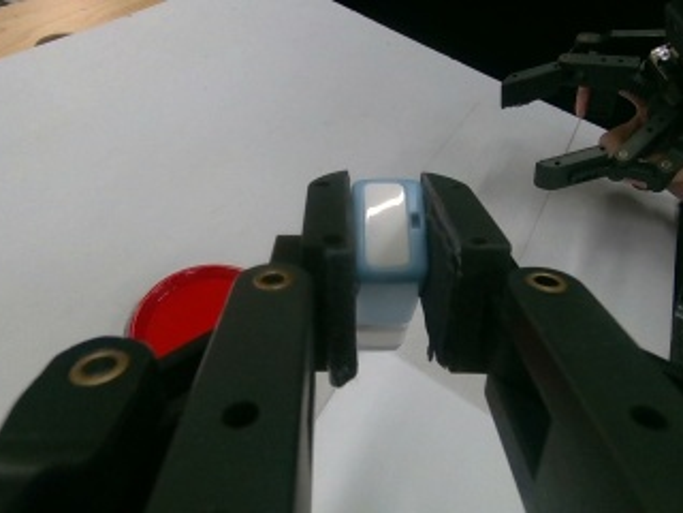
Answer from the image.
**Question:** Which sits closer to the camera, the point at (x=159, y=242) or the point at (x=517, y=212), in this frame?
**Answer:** the point at (x=159, y=242)

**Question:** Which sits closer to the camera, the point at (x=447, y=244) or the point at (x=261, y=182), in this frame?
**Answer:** the point at (x=447, y=244)

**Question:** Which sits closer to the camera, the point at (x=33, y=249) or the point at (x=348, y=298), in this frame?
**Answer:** the point at (x=348, y=298)

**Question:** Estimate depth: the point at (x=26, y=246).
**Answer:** 24.6 centimeters

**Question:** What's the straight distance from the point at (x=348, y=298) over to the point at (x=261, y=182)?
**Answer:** 23.6 centimeters

